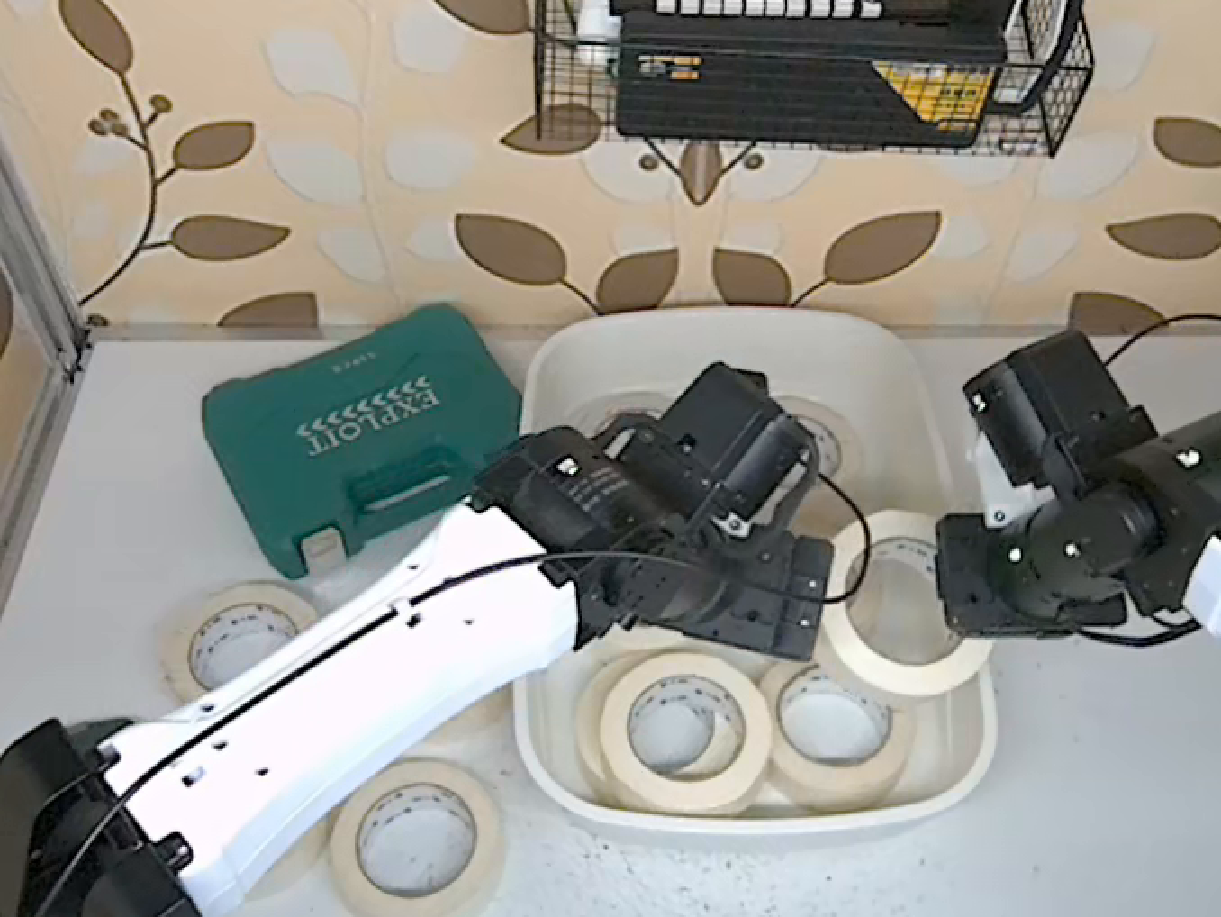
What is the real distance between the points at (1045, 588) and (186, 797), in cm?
43.5
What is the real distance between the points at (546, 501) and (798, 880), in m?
0.475
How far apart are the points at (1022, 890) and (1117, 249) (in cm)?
59.5
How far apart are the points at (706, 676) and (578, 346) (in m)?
0.327
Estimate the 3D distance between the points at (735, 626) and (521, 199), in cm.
56.7
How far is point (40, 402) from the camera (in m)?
1.249
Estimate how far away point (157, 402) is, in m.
1.210
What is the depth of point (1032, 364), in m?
0.640
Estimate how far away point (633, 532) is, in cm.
53.1
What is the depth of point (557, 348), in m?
1.105
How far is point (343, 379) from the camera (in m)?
1.136
